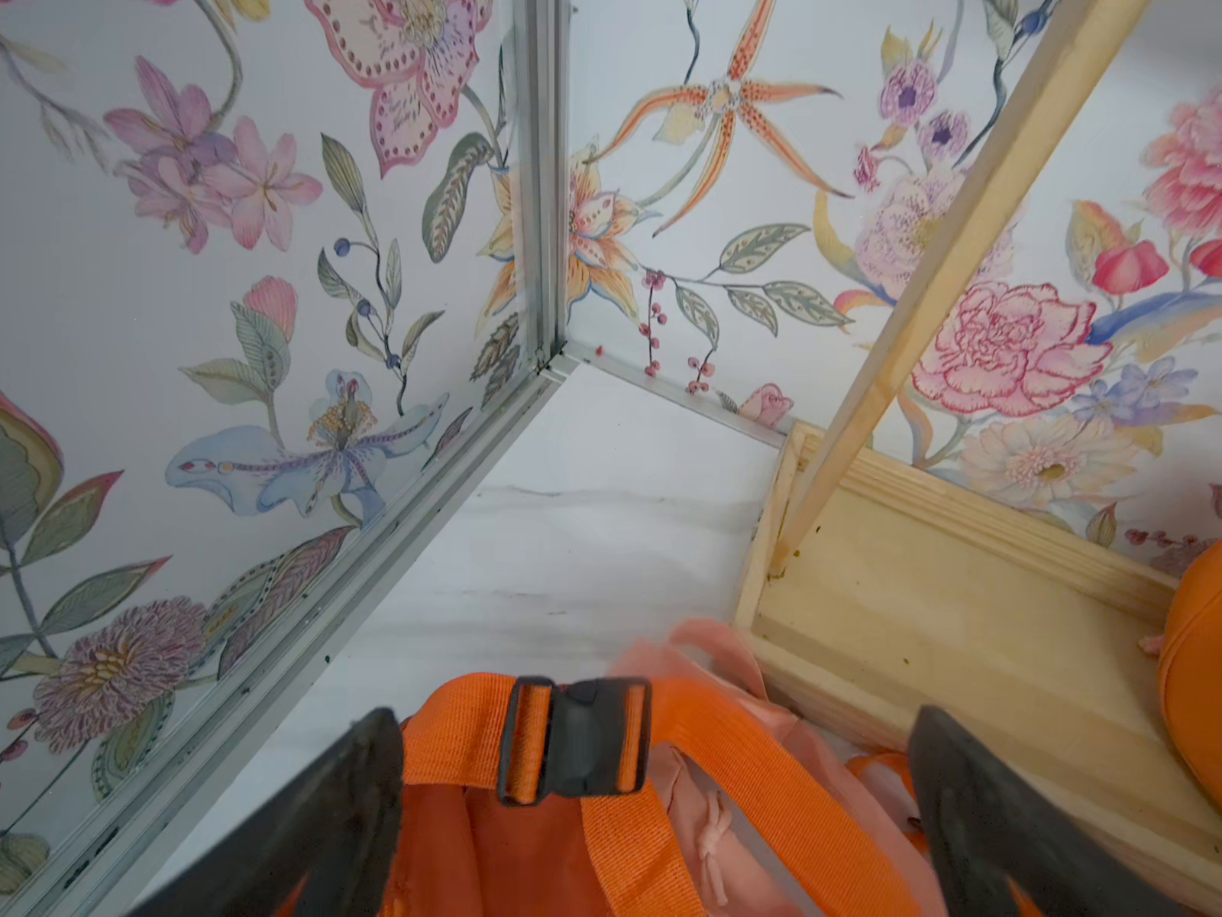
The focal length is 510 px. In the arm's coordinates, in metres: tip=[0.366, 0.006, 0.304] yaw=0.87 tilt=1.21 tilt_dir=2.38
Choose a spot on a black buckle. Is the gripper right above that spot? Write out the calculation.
Black buckle: at (572, 739)
Going straight down, the gripper lands at: (594, 855)
Gap right in the image ≈ -0.014 m
Gap up in the image ≈ 0.031 m
Image right, in the arm's axes = (cos(yaw), sin(yaw)) = (cos(0.87), sin(0.87)) = (0.645, 0.764)
Image up, in the arm's axes = (-sin(yaw), cos(yaw)) = (-0.764, 0.645)
Move = gap right × image right + gap up × image up = -0.014 × (0.645, 0.764) + 0.031 × (-0.764, 0.645) = (-0.033, 0.009) m
Goal = tip + move = (0.366, 0.006) + (-0.033, 0.009) = (0.333, 0.015) m
Distance to move = √((-0.033)² + 0.009²) = 0.034 m
Lined up (within 0.02 m)? 0.034 ≥ 0.02, so no
